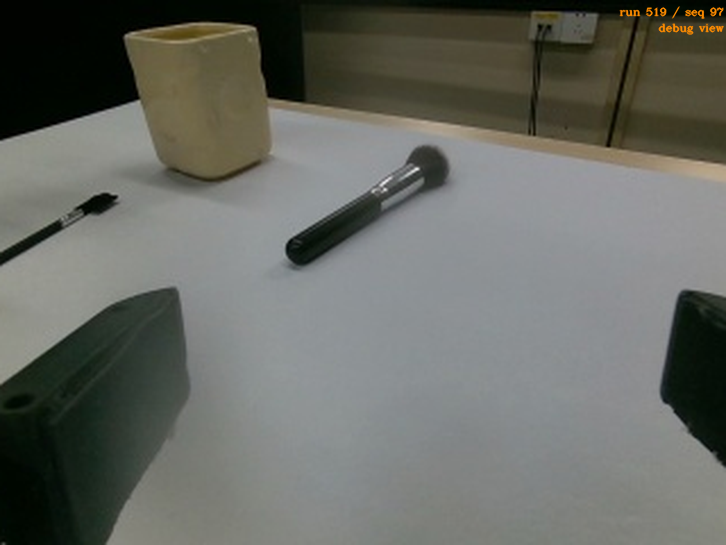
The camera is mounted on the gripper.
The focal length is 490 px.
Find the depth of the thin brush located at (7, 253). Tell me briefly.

Depth: 32.5 cm.

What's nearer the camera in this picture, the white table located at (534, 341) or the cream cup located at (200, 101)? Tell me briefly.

The nearer one is the white table.

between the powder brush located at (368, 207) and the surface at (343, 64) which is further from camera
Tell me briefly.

I think the surface at (343, 64).

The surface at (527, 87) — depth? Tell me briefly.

The surface at (527, 87) sits about 142.2 cm away.

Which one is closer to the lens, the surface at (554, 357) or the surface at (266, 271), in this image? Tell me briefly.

Should be the surface at (554, 357).

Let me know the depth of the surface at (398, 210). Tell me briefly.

Its depth is about 35.4 cm.

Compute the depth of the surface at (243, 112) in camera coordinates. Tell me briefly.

It's about 40.2 cm away.

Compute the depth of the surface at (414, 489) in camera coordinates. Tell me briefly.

It's about 17.5 cm away.

